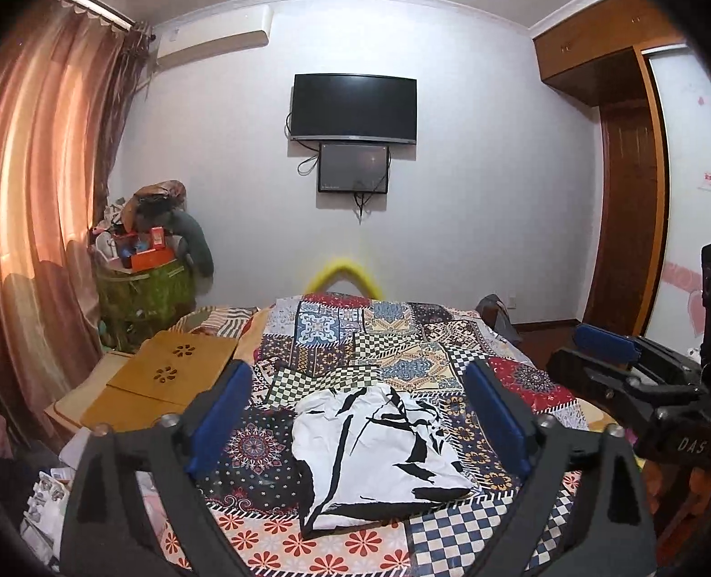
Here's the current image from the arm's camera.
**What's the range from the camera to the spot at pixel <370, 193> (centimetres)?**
Around 155.4cm

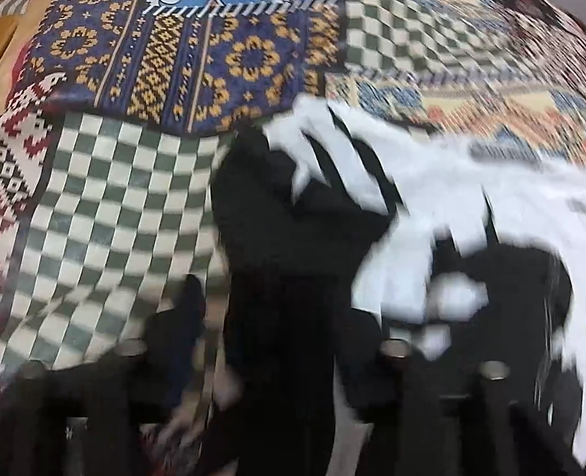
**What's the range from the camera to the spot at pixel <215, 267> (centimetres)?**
Around 17.6cm

